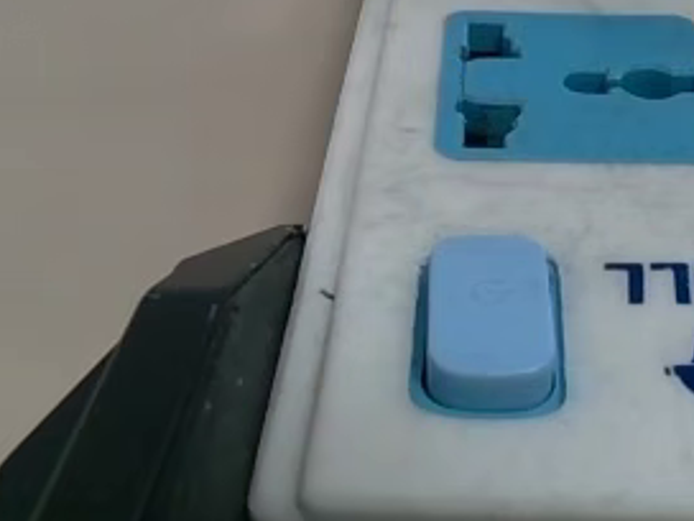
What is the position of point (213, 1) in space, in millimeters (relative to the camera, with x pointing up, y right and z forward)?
(55, -28, 217)

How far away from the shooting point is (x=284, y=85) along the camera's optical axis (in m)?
0.191

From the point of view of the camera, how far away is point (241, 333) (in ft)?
0.270

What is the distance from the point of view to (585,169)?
0.104 m

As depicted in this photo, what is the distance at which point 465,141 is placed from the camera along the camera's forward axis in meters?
0.111

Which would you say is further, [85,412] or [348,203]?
[348,203]

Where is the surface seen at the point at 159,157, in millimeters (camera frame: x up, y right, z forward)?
(18, -31, 176)

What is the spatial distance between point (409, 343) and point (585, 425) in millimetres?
17

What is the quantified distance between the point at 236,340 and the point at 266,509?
0.013 m

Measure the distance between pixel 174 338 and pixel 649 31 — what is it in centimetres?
7.7

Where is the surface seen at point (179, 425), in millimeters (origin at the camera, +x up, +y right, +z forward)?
(-11, -11, 70)

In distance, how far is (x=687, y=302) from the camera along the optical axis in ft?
0.288

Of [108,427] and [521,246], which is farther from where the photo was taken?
[521,246]

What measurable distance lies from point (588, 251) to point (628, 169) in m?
0.014

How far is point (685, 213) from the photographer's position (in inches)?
3.83

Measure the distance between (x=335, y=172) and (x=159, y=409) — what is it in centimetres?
4.3

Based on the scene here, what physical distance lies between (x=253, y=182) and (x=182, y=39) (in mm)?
51

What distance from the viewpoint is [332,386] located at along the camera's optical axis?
84mm

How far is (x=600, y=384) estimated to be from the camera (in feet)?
0.269

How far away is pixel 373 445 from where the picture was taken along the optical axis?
79 millimetres
